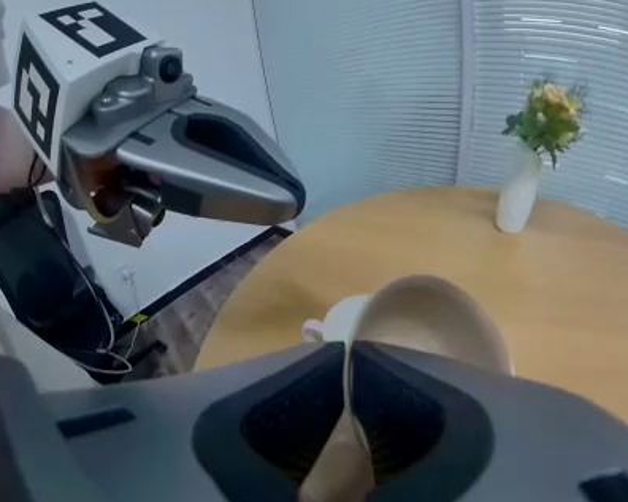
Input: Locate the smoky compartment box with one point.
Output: The camera can't see the smoky compartment box from here.
Input: Where in the image can you see a tan bowl?
Output: column 435, row 313
